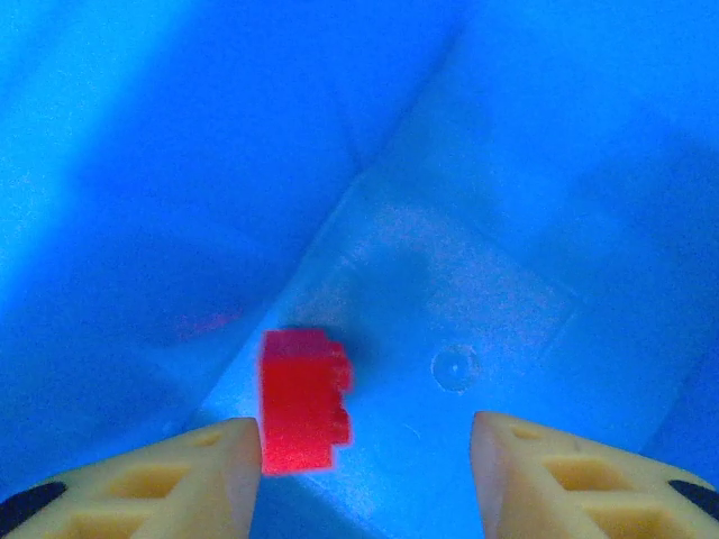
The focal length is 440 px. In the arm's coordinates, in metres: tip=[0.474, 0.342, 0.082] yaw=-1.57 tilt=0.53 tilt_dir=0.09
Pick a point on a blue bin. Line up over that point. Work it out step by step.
Blue bin: at (506, 168)
Spot straight below the gripper: (373, 390)
Error right in the picture ≈ 0.046 m
Error up in the picture ≈ 0.073 m
Picture right, in the arm's axes = (cos(yaw), sin(yaw)) = (cos(-1.57), sin(-1.57)) = (0.001, -1.000)
Picture up, in the arm's axes = (-sin(yaw), cos(yaw)) = (1.000, 0.001)
Move = error right × picture right + error up × picture up = 0.046 × (0.001, -1.000) + 0.073 × (1.000, 0.001) = (0.073, -0.046) m
Target = tip + move = (0.474, 0.342) + (0.073, -0.046) = (0.547, 0.296) m
Distance to move = √(0.073² + (-0.046)²) = 0.086 m
Lined up before the move (within 0.02 m)? 0.086 ≥ 0.02, so no
